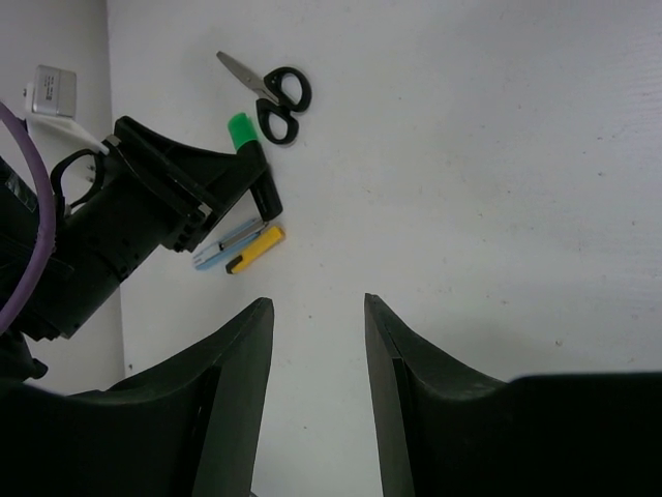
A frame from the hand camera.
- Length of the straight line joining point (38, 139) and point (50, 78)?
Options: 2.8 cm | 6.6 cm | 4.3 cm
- 4.3 cm
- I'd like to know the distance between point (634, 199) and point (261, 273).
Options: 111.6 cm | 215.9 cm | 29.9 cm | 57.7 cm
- 29.9 cm
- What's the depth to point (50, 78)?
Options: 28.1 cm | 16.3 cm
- 28.1 cm
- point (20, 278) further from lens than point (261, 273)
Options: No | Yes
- No
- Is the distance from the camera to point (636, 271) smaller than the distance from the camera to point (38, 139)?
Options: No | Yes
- Yes
